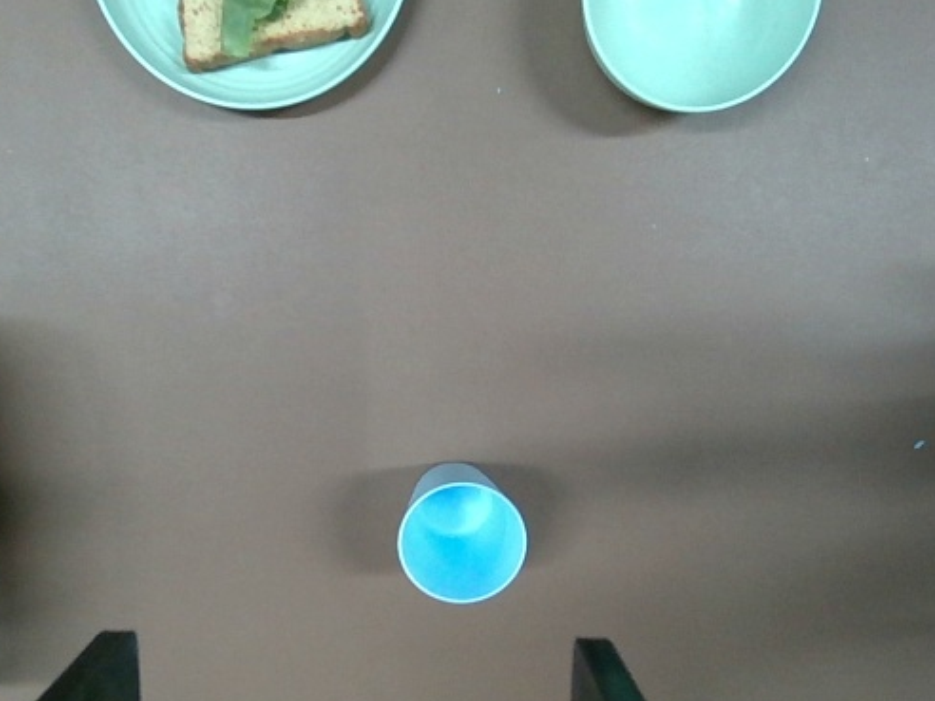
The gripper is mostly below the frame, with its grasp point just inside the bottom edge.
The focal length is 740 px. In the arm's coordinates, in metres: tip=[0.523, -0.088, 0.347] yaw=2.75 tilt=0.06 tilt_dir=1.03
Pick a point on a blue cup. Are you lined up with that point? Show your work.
Blue cup: pixel (462, 534)
Where the gripper would land: (393, 415)
Error right in the image ≈ 0.048 m
Error up in the image ≈ -0.084 m
Image right, in the arm's axes = (cos(yaw), sin(yaw)) = (cos(2.75), sin(2.75)) = (-0.924, 0.382)
Image up, in the arm's axes = (-sin(yaw), cos(yaw)) = (-0.382, -0.924)
Move = error right × image right + error up × image up = 0.048 × (-0.924, 0.382) + (-0.084) × (-0.382, -0.924) = (-0.012, 0.096) m
Target = tip + move = (0.523, -0.088) + (-0.012, 0.096) = (0.511, 0.008) m
Distance to move = √((-0.012)² + 0.096²) = 0.097 m
Lined up (within 0.02 m)? 0.097 ≥ 0.02, so no
